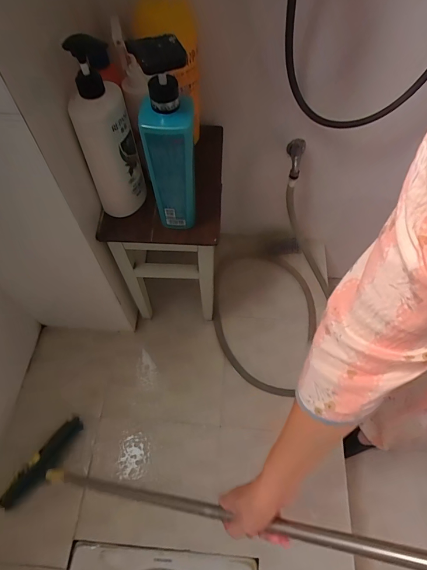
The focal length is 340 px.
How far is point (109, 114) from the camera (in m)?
0.51
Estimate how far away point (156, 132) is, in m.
0.47
